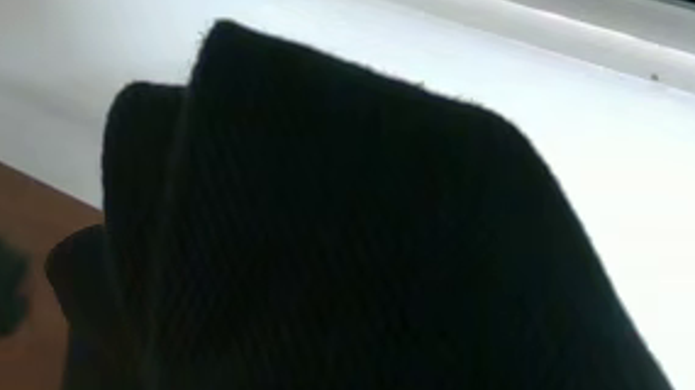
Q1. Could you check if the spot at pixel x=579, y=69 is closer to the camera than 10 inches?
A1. no

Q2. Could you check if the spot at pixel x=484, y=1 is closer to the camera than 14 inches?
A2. no

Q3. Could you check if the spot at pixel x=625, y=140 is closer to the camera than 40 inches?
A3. yes

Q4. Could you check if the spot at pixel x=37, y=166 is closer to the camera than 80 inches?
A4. yes

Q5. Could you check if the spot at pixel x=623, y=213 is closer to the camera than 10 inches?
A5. no

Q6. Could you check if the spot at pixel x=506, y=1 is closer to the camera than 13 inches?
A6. no

